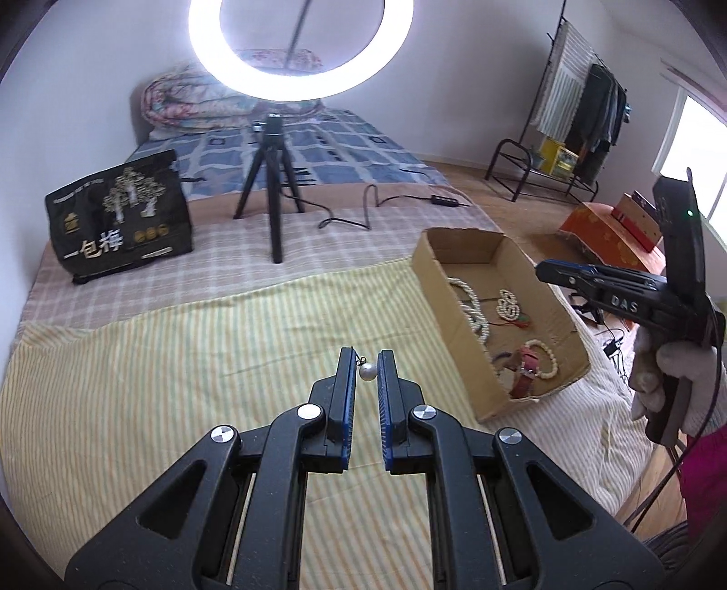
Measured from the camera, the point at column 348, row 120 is 114.1 cm away.
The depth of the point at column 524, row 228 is 138.9 cm.
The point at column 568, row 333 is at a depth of 30.1 cm.
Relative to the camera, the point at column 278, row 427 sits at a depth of 7.0 cm.
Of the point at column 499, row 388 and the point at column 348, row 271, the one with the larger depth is the point at column 348, row 271.
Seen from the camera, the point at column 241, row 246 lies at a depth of 37.7 cm.
